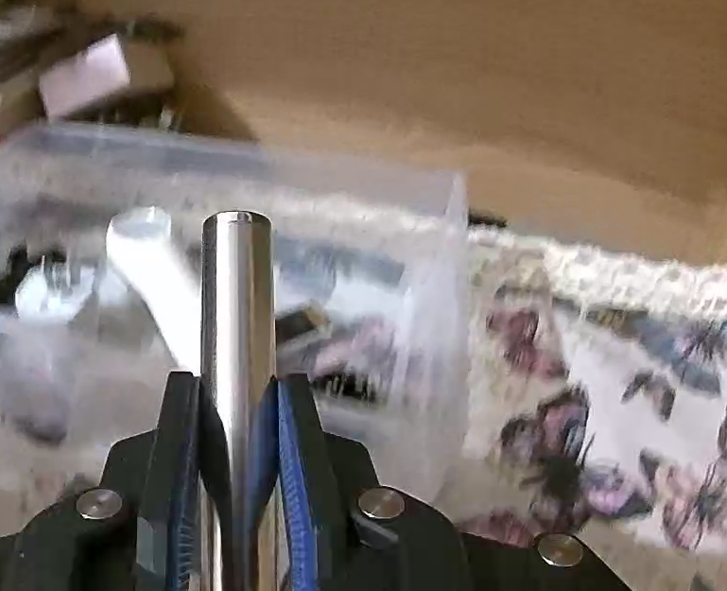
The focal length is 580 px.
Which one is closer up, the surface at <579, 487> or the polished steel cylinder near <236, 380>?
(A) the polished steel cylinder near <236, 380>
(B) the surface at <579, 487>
A
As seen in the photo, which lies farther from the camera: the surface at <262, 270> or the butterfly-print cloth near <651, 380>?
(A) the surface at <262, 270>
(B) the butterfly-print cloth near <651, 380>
B
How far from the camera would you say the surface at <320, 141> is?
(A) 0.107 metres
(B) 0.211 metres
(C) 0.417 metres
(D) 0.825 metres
C
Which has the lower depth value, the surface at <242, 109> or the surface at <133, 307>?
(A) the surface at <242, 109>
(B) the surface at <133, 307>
B
